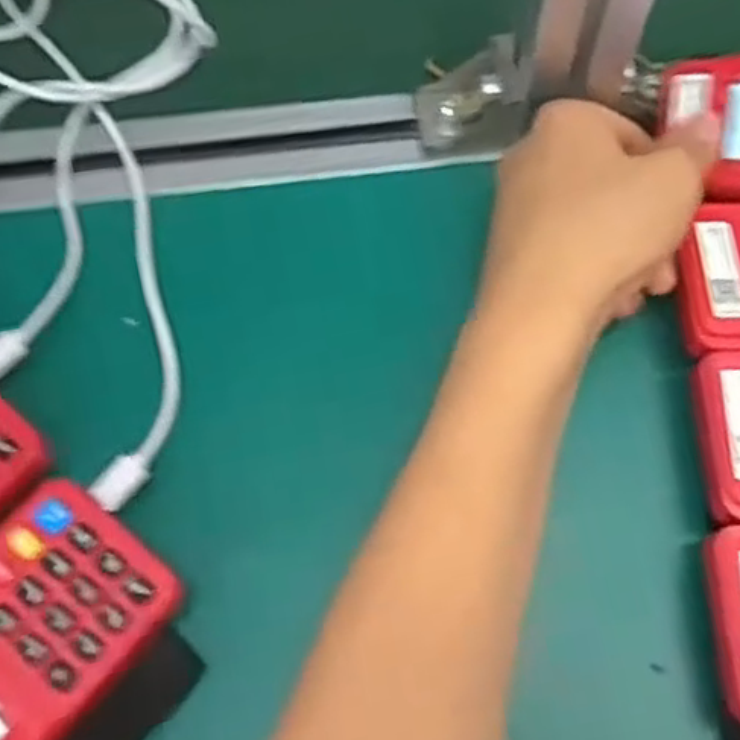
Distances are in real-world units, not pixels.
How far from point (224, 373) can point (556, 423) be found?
134 millimetres

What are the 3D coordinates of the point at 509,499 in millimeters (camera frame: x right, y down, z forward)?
(42, 37, 295)

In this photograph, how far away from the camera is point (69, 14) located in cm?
38.2

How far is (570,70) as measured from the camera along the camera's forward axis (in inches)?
14.12

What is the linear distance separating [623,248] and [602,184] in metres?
0.023

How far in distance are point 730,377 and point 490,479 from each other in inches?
4.35

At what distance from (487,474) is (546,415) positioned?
2.6cm

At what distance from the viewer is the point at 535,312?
0.300 metres

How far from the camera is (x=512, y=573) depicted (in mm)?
297

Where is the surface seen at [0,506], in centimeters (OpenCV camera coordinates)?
(-12.4, 4.4, 34.1)

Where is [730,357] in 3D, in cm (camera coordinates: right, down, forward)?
(13.0, -0.5, 34.7)

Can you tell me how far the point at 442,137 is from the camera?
412 mm

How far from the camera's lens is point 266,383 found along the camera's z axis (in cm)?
37.4

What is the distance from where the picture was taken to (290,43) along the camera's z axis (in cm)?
47.4

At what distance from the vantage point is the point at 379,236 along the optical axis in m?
0.395

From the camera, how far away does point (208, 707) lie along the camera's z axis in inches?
13.70

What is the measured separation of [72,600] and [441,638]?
12.3 centimetres

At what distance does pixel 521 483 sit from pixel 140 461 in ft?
0.461
